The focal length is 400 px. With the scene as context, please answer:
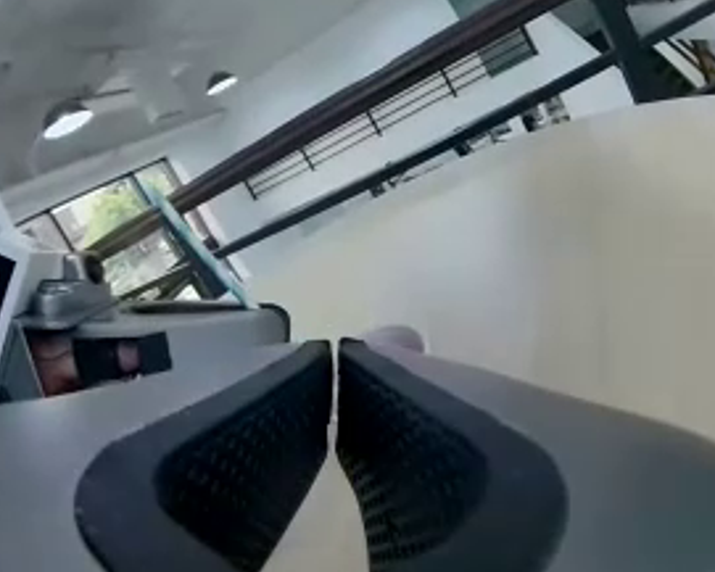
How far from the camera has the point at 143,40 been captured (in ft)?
13.195

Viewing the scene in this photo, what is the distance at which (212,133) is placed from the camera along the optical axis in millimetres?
6443

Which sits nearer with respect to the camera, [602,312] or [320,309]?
[602,312]

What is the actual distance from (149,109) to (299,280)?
407.0 centimetres

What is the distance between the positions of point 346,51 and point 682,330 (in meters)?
6.301

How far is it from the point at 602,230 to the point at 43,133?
156.22 inches

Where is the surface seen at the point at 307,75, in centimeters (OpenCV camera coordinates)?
(-80.9, -331.4, 567.9)

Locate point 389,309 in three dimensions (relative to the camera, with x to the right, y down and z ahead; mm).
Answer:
(34, 26, 448)

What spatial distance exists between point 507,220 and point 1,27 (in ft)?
14.810

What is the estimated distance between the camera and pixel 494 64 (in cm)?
529.1

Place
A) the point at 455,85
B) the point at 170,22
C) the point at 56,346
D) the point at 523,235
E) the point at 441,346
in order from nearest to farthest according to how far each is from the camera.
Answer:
the point at 56,346
the point at 441,346
the point at 523,235
the point at 170,22
the point at 455,85

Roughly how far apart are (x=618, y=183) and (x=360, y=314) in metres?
0.320

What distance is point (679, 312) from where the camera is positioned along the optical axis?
234mm

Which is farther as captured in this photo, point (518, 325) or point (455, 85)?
point (455, 85)

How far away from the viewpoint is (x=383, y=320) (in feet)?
1.433

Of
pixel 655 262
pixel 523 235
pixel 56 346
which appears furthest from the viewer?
pixel 523 235

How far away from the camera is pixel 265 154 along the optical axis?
96.7cm

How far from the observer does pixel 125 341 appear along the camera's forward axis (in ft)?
0.697

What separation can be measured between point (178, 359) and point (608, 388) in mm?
247

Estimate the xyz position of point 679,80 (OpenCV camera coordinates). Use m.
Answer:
(4.204, -2.230, 3.831)

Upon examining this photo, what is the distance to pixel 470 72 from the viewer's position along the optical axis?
5426 millimetres

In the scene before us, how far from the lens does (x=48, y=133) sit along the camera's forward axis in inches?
108.11

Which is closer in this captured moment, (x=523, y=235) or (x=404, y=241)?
(x=523, y=235)
